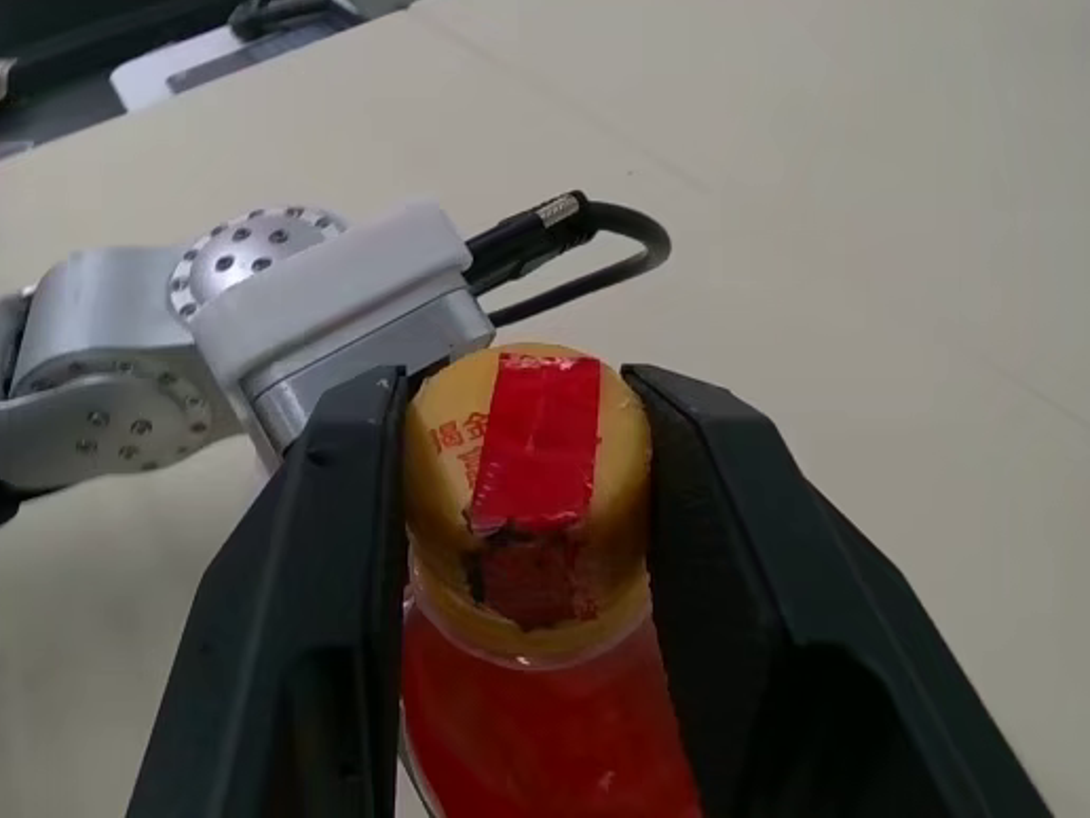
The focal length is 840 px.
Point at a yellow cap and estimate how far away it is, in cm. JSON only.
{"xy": [524, 440], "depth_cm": 8.5}
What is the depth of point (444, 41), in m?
0.66
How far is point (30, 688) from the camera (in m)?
0.31
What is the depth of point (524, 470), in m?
0.08
